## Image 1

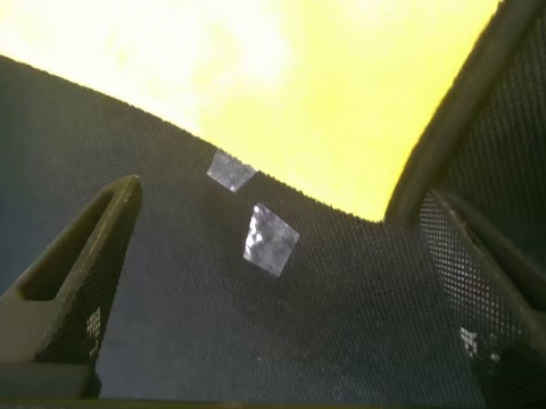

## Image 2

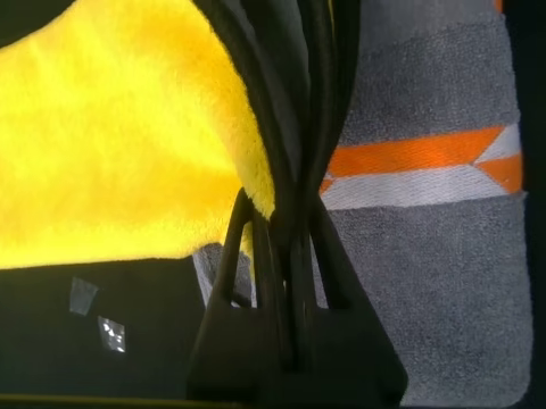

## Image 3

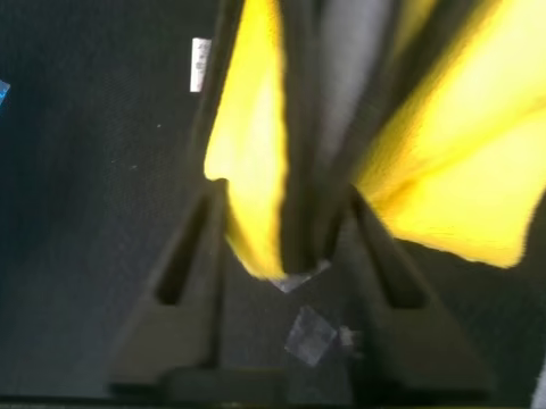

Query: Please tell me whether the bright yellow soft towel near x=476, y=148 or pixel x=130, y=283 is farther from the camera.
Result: Pixel x=130, y=283
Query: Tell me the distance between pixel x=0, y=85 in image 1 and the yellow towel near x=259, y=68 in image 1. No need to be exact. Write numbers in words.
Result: Fourteen centimetres
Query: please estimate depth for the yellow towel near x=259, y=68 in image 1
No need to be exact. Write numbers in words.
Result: Twelve centimetres
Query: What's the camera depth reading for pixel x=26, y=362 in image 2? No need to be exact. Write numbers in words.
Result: Twenty-eight centimetres
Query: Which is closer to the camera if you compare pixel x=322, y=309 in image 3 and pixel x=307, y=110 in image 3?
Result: Pixel x=307, y=110 in image 3
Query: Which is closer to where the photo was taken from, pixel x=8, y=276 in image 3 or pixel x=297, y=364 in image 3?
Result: Pixel x=297, y=364 in image 3
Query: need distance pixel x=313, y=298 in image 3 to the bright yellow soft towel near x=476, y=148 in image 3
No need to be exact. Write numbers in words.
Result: Ten centimetres
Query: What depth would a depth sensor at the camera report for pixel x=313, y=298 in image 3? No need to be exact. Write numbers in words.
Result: Eighteen centimetres
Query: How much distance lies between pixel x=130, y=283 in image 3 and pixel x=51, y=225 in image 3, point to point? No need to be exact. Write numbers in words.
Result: Six centimetres
